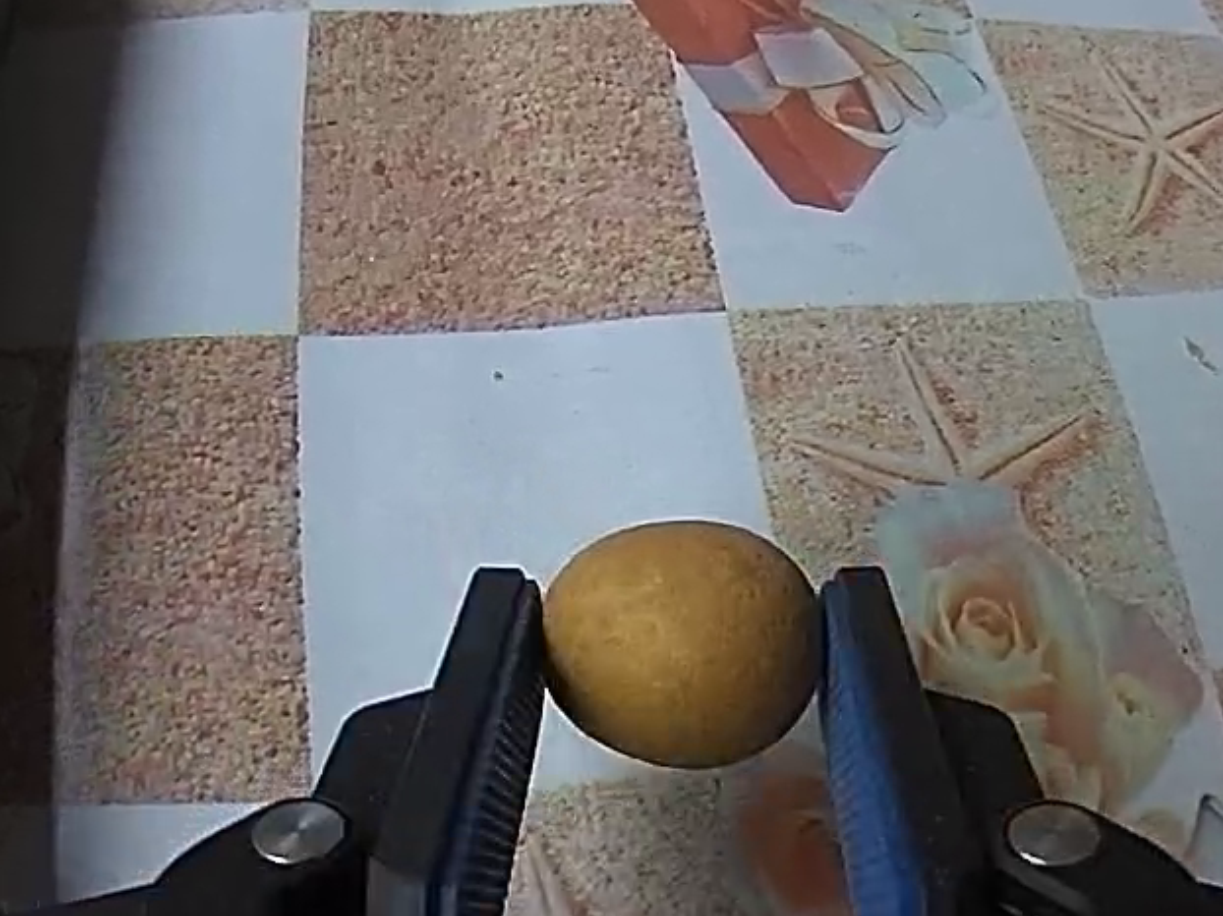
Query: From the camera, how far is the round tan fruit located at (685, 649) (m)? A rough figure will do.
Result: 0.11 m
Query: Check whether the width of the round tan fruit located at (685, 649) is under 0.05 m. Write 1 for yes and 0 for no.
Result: 1
